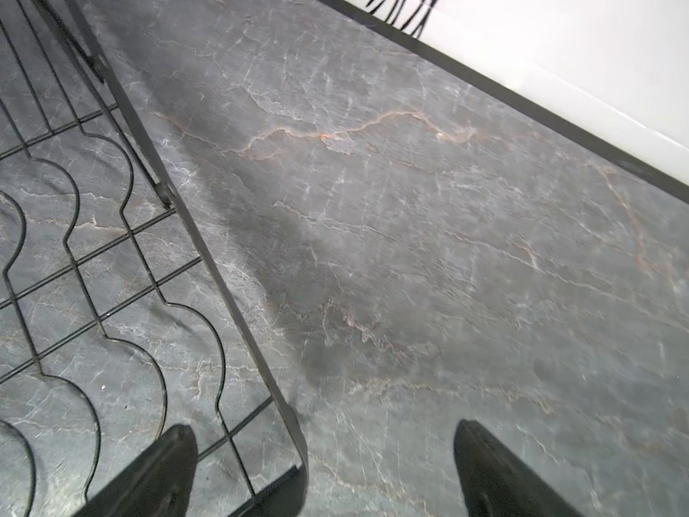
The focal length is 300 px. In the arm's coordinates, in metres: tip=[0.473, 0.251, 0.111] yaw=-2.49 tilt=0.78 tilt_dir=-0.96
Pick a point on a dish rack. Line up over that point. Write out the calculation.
Dish rack: at (43, 259)
Where the gripper would land: (314, 403)
Error right in the picture ≈ -0.178 m
Error up in the picture ≈ 0.084 m
Picture right, in the arm's axes = (cos(yaw), sin(yaw)) = (cos(-2.49), sin(-2.49)) = (-0.795, -0.606)
Picture up, in the arm's axes = (-sin(yaw), cos(yaw)) = (0.606, -0.795)
Move = error right · picture right + error up · picture up = -0.178 · (-0.795, -0.606) + 0.084 · (0.606, -0.795) = (0.192, 0.041) m
Goal = tip + move = (0.473, 0.251) + (0.192, 0.041) = (0.665, 0.292) m
Distance to move = √(0.192² + 0.041²) = 0.196 m
Lined up before the move (within 0.02 m)? 0.196 ≥ 0.02, so no
